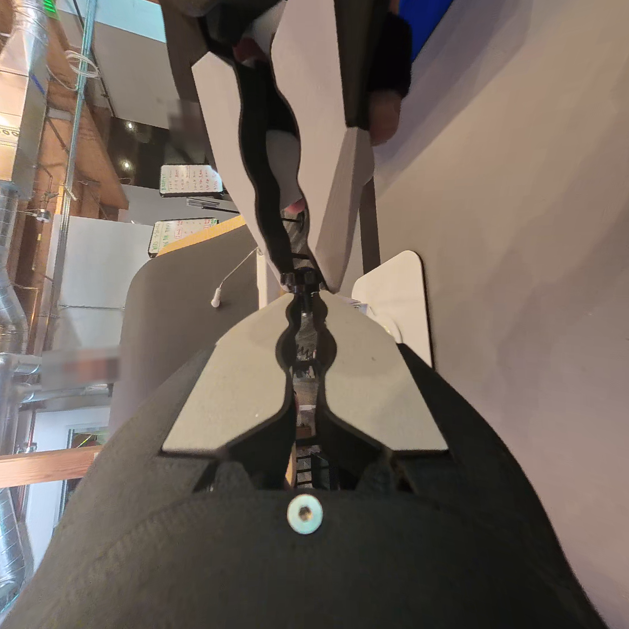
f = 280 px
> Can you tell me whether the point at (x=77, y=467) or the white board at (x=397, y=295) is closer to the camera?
the white board at (x=397, y=295)
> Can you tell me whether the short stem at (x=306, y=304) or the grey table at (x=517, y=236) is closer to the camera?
the short stem
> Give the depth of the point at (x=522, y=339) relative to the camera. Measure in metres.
0.23 metres
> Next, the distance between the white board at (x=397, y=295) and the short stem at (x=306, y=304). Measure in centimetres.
26 centimetres
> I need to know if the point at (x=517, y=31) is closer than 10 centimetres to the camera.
no
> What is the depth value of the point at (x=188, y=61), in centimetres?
12 centimetres
